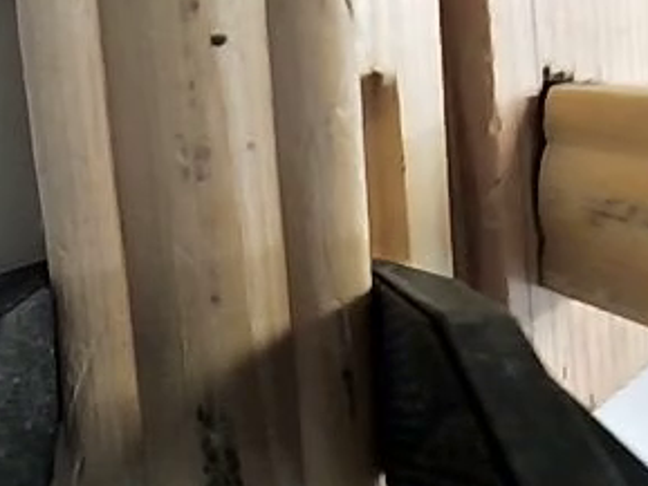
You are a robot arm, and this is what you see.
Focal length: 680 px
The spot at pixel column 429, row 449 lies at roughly 7.7 cm from the camera.
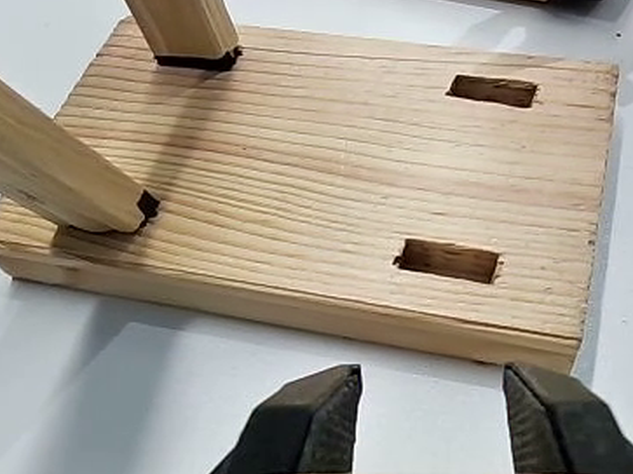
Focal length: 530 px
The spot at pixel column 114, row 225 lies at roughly 22.0 cm from the camera.
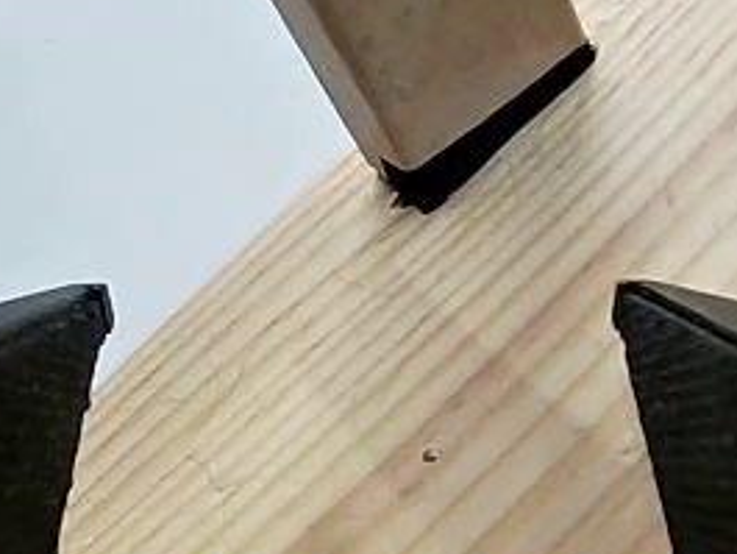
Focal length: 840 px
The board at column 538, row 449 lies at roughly 11.8 cm from the camera.
